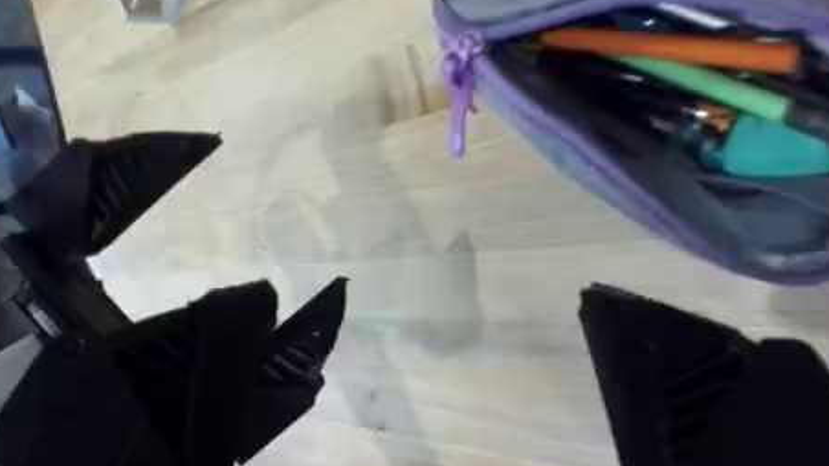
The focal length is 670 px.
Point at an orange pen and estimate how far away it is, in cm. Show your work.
Position in the image: (672, 50)
Edge pixels: (540, 37), (801, 59)
Apparent span = sqrt((801 - 540)**2 + (59 - 37)**2) = 262 px
True span ~ 10.4 cm
Depth = focal length * true span / apparent span = 670 * 10.4 / 262 = 26.6 cm
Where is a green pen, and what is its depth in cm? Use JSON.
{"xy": [708, 94], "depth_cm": 26.7}
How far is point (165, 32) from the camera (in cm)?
61.1
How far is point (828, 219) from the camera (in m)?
0.242
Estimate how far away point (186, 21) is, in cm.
58.6
